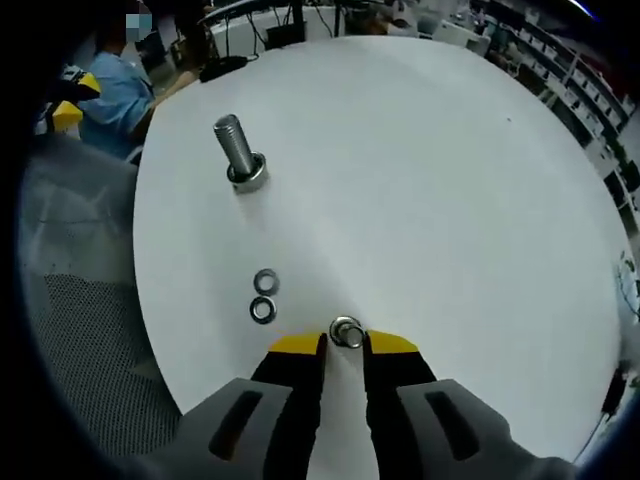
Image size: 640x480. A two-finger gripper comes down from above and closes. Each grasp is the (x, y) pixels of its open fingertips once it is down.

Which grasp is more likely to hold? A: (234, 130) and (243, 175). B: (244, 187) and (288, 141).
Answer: A

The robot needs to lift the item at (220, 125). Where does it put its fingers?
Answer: [[205, 159], [274, 145]]

